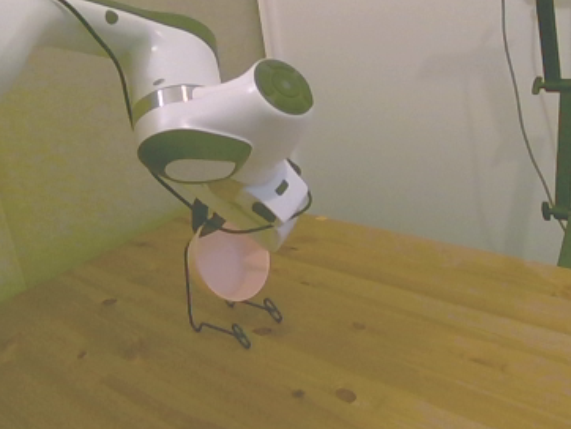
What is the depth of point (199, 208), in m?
0.817
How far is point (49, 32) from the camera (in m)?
0.553
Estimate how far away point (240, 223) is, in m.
0.776
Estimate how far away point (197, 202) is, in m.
0.809
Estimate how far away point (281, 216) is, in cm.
71.0
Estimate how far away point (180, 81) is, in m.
0.604
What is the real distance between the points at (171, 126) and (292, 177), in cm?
20.2
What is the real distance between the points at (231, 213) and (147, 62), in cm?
24.0
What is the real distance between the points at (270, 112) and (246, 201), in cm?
15.4
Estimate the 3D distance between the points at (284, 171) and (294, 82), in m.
0.150
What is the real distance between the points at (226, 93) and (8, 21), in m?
0.200
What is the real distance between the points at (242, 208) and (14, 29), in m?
0.363
